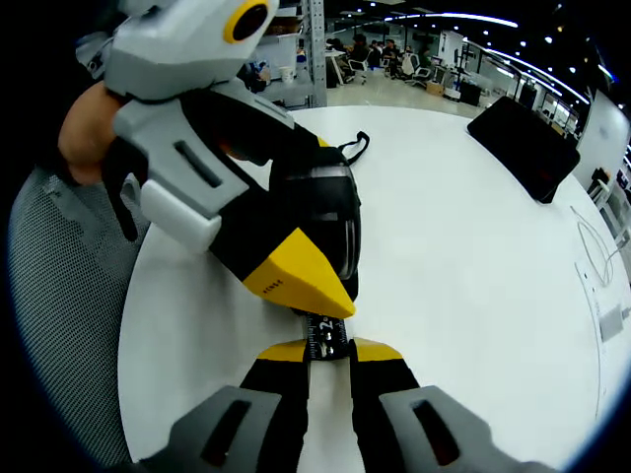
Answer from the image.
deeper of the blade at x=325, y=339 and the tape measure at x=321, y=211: the blade
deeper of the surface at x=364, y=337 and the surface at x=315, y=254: the surface at x=364, y=337
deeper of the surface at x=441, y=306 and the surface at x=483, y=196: the surface at x=483, y=196
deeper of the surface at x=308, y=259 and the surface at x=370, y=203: the surface at x=370, y=203
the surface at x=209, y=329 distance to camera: 12.9 centimeters
